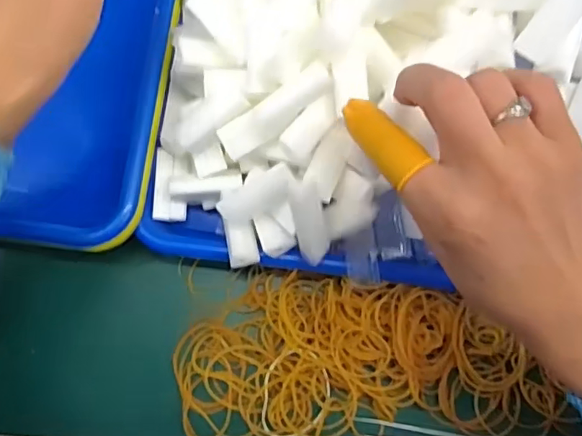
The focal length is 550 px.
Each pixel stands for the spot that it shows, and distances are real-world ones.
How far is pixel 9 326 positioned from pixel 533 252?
30.5 cm

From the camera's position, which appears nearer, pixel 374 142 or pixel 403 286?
pixel 374 142

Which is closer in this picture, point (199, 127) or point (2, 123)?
point (2, 123)

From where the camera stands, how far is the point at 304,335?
33.7 centimetres

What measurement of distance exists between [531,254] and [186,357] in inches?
8.65

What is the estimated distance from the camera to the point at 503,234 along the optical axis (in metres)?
0.213

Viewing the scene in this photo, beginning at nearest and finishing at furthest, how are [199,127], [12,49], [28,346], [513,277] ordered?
1. [513,277]
2. [12,49]
3. [199,127]
4. [28,346]

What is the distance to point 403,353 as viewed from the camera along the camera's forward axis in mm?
327

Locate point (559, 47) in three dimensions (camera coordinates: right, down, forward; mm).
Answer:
(128, -82, 262)

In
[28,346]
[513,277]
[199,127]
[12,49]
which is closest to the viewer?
[513,277]

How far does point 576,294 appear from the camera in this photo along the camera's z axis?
22.7 centimetres

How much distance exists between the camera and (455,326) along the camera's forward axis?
0.344 m

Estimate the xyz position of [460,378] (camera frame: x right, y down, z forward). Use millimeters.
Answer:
(108, 102, 347)

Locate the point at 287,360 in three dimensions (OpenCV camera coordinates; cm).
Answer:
(-0.2, 8.8, 33.7)

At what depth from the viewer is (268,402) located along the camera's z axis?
1.105 ft

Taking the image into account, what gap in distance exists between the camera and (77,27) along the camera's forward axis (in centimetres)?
27.0

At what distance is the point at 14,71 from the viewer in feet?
0.843

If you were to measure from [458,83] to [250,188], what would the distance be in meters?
0.143

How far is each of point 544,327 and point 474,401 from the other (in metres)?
0.131

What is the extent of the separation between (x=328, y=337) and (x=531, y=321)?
13.3cm

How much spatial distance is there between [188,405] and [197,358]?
28mm

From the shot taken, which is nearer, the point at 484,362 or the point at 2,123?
the point at 2,123

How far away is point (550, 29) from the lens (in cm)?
26.1
